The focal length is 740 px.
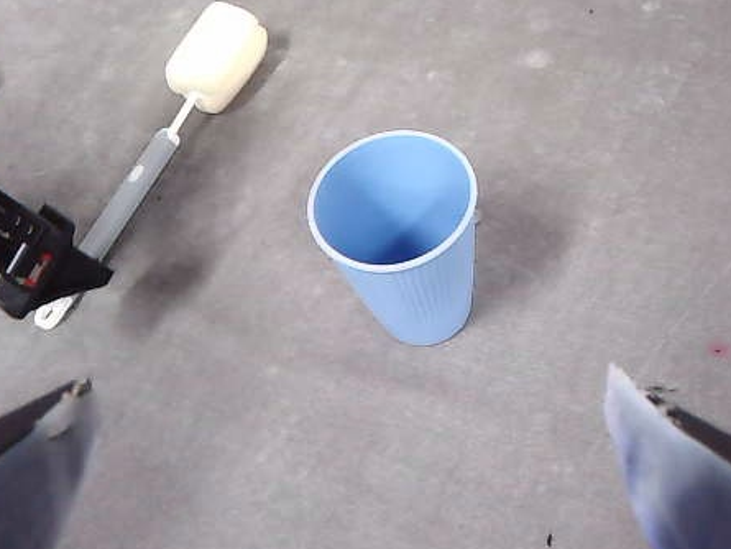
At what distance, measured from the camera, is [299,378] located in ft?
1.417

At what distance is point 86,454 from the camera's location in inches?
4.27

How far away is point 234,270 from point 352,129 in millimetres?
134

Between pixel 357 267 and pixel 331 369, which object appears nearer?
pixel 357 267

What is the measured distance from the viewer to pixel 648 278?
418 mm

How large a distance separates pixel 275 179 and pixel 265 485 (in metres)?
0.212

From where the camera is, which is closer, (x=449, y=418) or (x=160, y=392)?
(x=449, y=418)

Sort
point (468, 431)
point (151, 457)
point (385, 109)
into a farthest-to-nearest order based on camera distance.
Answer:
point (385, 109) > point (151, 457) > point (468, 431)

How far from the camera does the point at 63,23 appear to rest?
66.0 centimetres

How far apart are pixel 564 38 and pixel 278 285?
269 mm

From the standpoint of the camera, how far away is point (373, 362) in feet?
1.403

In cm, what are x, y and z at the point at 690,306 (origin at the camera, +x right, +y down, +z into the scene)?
(17.6, 1.7, 40.4)

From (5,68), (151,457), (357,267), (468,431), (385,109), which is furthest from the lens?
(5,68)

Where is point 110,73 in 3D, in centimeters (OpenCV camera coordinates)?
(-21.2, -16.8, 61.2)

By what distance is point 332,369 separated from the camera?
0.431 m

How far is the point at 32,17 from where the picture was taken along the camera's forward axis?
67.5cm

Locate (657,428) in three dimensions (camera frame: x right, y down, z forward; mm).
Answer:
(44, 23, 113)

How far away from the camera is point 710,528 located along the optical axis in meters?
0.096

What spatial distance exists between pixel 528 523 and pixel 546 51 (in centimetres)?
32.4

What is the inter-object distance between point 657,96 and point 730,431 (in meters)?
0.224

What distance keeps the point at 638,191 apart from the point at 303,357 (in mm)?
225

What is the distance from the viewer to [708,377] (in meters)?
0.383
